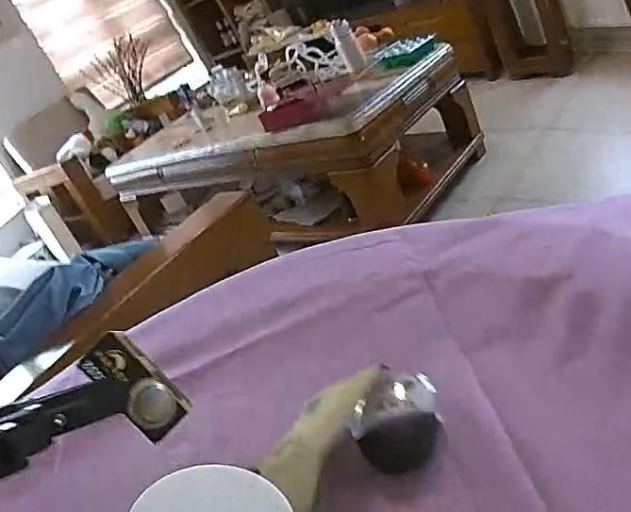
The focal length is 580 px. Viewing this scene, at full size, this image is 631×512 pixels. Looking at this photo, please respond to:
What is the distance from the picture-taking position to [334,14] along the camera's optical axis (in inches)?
135.45

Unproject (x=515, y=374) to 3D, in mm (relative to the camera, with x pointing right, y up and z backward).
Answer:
(92, -49, -251)

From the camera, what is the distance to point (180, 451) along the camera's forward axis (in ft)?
0.96

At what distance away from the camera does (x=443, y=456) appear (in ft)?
0.74

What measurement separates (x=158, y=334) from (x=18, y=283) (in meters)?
0.73

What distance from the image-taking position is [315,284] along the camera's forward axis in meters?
0.38

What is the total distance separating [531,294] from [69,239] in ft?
9.44

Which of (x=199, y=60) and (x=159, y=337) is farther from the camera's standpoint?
(x=199, y=60)

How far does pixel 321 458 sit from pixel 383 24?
3.17m

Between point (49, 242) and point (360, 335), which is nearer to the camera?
point (360, 335)

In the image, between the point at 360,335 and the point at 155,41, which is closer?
the point at 360,335

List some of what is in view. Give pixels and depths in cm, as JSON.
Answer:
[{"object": "thin black wrapper", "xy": [133, 384], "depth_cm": 24.1}]

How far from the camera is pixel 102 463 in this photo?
30.8 centimetres

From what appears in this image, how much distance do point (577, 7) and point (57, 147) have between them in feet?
9.99

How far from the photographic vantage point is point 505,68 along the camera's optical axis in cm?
285.1

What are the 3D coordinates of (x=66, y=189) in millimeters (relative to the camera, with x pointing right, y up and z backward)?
(-1232, 382, -2764)

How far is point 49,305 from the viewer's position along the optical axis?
904 mm

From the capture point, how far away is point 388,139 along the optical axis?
174.6cm
